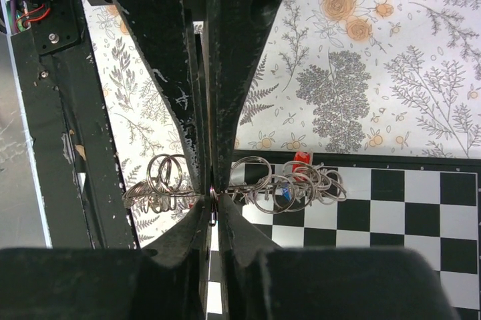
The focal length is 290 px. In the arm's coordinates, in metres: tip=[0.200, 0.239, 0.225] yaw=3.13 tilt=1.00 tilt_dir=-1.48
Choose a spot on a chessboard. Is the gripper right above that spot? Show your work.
Chessboard: pixel (418, 205)
Where the gripper would land: (244, 197)
Offset right in the image ≈ 0.193 m
Offset up in the image ≈ -0.010 m
Image right, in the arm's axes = (cos(yaw), sin(yaw)) = (cos(3.13), sin(3.13)) = (-1.000, 0.012)
Image up, in the arm's axes = (-sin(yaw), cos(yaw)) = (-0.012, -1.000)
Move = offset right * image right + offset up * image up = 0.193 * (-1.000, 0.012) + (-0.010) * (-0.012, -1.000) = (-0.193, 0.012) m
New position = tip + move = (0.200, 0.239) + (-0.193, 0.012) = (0.007, 0.251) m
Length of the move = sqrt((-0.193)^2 + 0.012^2) = 0.193 m
Lined up (within 0.02 m)? 0.193 >= 0.02, so no
